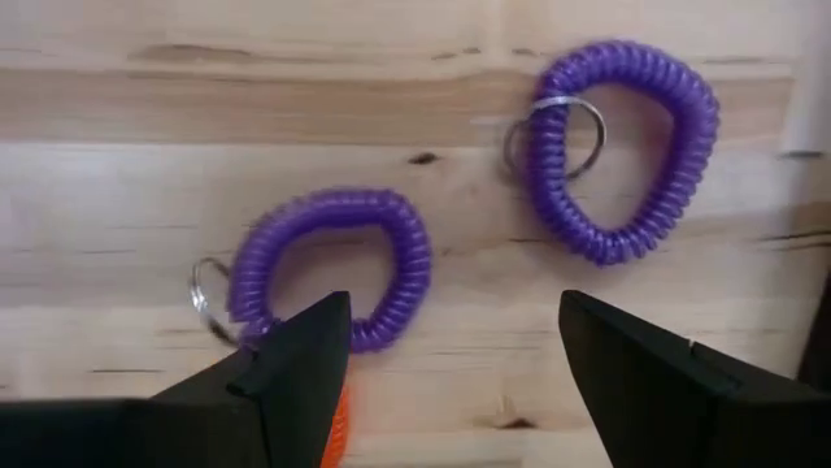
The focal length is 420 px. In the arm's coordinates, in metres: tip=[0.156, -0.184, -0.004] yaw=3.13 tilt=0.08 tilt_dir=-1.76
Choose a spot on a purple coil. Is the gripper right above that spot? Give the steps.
Purple coil: pixel (627, 64)
Going straight down, the gripper lands at: (458, 285)
Error right in the image ≈ 0.039 m
Error up in the image ≈ 0.059 m
Image right, in the arm's axes = (cos(yaw), sin(yaw)) = (cos(3.13), sin(3.13)) = (-1.000, 0.012)
Image up, in the arm's axes = (-sin(yaw), cos(yaw)) = (-0.012, -1.000)
Move = error right × image right + error up × image up = 0.039 × (-1.000, 0.012) + 0.059 × (-0.012, -1.000) = (-0.040, -0.059) m
Target = tip + move = (0.156, -0.184) + (-0.040, -0.059) = (0.116, -0.243) m
Length of the move = √((-0.040)² + (-0.059)²) = 0.071 m
Lined up (within 0.02 m)? 0.071 ≥ 0.02, so no
